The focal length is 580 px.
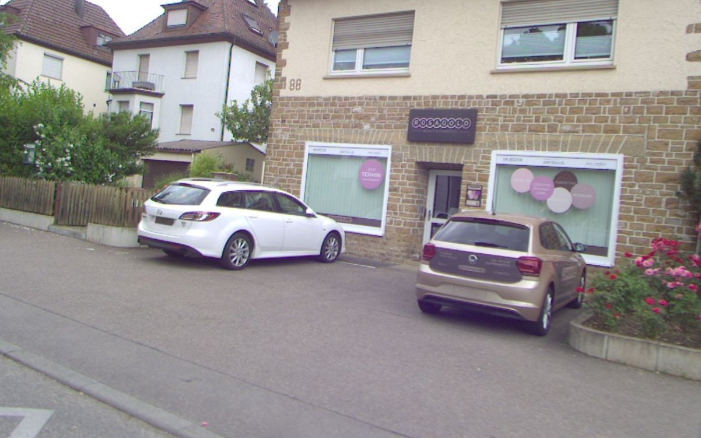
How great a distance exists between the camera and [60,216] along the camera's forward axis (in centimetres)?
1209

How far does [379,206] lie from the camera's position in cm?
1391

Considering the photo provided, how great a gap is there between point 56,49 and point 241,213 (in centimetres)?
3185

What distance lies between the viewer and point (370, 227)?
13.8m

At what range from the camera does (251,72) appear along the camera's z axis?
31430 millimetres

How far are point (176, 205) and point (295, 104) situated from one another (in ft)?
21.2

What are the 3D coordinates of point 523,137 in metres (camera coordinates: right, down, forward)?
(3.60, -1.63, 11.88)

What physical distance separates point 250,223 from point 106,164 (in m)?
5.05

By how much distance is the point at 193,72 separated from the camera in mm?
31195

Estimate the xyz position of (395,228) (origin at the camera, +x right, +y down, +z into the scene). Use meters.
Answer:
(1.05, 0.20, 13.43)

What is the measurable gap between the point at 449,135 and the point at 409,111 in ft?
4.25

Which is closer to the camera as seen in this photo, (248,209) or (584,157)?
(248,209)

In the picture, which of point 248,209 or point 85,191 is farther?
point 85,191

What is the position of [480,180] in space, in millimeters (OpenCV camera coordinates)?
(2809, -799, 12341)

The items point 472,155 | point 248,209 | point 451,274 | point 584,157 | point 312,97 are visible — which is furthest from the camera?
point 312,97

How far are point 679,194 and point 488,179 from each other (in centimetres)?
362

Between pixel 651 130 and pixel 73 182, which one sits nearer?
pixel 651 130

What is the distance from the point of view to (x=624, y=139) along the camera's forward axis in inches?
427

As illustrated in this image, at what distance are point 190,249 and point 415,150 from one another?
5.96 m

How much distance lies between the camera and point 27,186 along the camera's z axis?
1254cm

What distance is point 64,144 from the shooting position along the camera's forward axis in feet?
41.1

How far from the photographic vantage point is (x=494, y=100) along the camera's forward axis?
1225 centimetres

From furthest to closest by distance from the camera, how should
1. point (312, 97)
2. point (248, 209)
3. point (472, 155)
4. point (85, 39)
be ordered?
point (85, 39) > point (312, 97) > point (472, 155) > point (248, 209)
